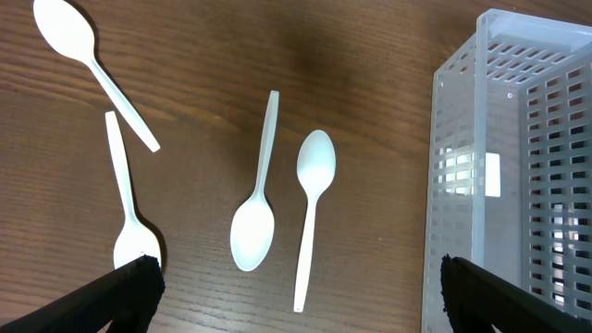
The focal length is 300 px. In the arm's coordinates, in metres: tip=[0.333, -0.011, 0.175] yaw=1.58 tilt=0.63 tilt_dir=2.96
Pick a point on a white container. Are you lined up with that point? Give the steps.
White container: at (509, 218)
Where the gripper would land if lowered straight down: (269, 235)
Error right in the image ≈ 0.247 m
Error up in the image ≈ 0.016 m
Image right, in the arm's axes = (cos(yaw), sin(yaw)) = (cos(1.58), sin(1.58)) = (-0.009, 1.000)
Image up, in the arm's axes = (-sin(yaw), cos(yaw)) = (-1.000, -0.009)
Move = error right × image right + error up × image up = 0.247 × (-0.009, 1.000) + 0.016 × (-1.000, -0.009) = (-0.018, 0.247) m
Target = tip + move = (0.333, -0.011) + (-0.018, 0.247) = (0.315, 0.236) m
Distance to move = √((-0.018)² + 0.247²) = 0.248 m
Lined up (within 0.02 m)? 0.248 ≥ 0.02, so no
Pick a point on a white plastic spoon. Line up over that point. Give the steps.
White plastic spoon: at (65, 28)
Where the gripper would land if lowered straight down: (269, 235)
Error right in the image ≈ -0.192 m
Error up in the image ≈ 0.188 m
Image right, in the arm's axes = (cos(yaw), sin(yaw)) = (cos(1.58), sin(1.58)) = (-0.009, 1.000)
Image up, in the arm's axes = (-sin(yaw), cos(yaw)) = (-1.000, -0.009)
Move = error right × image right + error up × image up = -0.192 × (-0.009, 1.000) + 0.188 × (-1.000, -0.009) = (-0.186, -0.194) m
Target = tip + move = (0.333, -0.011) + (-0.186, -0.194) = (0.147, -0.205) m
Distance to move = √((-0.186)² + (-0.194)²) = 0.269 m
Lined up to begin with (within 0.02 m)? 0.269 ≥ 0.02, so no
